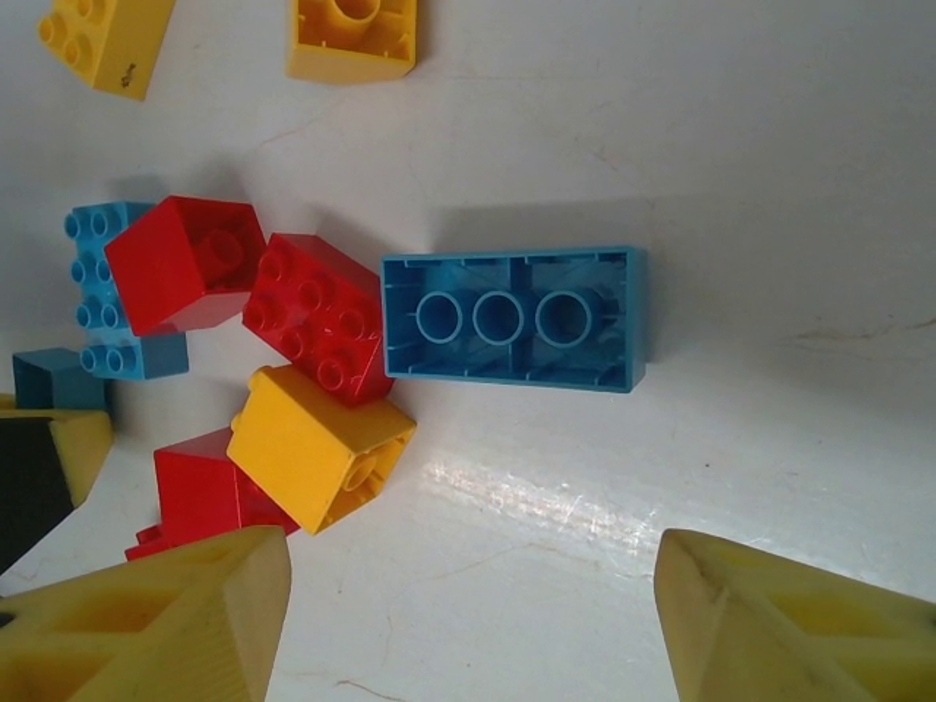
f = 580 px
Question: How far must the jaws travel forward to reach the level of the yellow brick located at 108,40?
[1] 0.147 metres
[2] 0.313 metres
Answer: [1]

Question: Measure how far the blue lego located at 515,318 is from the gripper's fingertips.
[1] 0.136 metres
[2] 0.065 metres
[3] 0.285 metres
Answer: [2]

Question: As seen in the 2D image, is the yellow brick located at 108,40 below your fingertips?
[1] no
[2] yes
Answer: [1]

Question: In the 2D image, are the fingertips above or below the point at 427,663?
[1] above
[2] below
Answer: [1]

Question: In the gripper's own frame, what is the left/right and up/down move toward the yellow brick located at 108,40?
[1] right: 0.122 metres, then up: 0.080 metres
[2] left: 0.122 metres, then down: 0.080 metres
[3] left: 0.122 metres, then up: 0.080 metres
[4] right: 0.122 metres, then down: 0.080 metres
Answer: [3]

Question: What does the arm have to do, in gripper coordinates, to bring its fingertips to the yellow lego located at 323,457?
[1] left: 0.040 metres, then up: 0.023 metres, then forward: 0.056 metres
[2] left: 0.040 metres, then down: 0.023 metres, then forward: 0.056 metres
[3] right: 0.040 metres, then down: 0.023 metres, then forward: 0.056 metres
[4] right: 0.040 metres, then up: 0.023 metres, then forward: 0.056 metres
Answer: [2]

